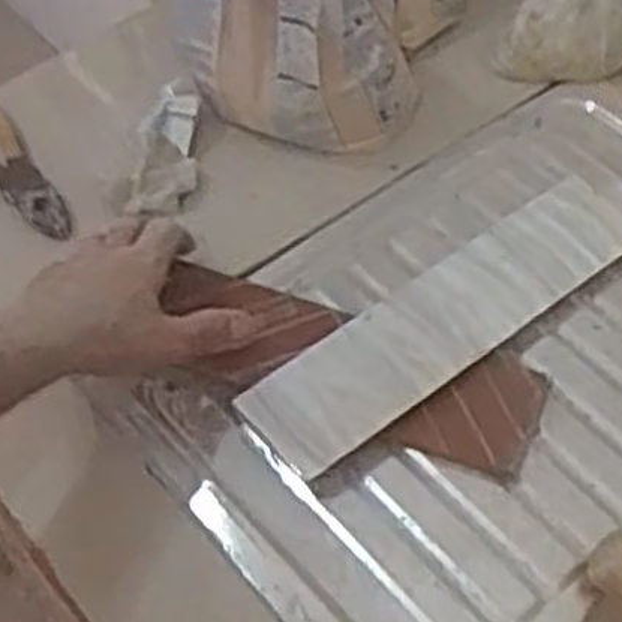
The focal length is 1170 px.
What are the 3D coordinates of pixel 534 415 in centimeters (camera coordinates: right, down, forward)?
(14.0, 6.6, 72.5)

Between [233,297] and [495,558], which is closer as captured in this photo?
[495,558]

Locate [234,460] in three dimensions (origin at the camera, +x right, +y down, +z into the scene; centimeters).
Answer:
(-4.8, 9.5, 73.6)

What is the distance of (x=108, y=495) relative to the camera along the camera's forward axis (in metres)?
0.728

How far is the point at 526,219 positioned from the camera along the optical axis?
805 mm

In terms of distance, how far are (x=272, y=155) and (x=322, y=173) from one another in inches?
1.74

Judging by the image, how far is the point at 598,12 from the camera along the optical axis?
2.926 ft

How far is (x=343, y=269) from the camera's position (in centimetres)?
83.0

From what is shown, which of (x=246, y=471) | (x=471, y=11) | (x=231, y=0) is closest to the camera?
(x=246, y=471)

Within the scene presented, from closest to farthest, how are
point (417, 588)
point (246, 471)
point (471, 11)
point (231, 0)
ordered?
point (417, 588)
point (246, 471)
point (231, 0)
point (471, 11)

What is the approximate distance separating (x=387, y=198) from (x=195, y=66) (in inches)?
7.04

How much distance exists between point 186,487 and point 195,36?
1.139 ft

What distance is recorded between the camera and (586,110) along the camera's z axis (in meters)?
0.891

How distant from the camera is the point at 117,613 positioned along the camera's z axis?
2.177 feet

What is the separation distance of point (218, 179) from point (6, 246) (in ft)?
0.547

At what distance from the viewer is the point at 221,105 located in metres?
0.902

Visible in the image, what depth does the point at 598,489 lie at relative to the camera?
69.6cm

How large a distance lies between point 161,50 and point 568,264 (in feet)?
1.204

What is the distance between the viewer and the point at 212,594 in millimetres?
670

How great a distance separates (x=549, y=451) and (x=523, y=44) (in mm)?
358

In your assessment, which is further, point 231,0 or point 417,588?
point 231,0

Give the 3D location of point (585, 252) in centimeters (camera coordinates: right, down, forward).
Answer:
(18.2, -3.9, 76.9)
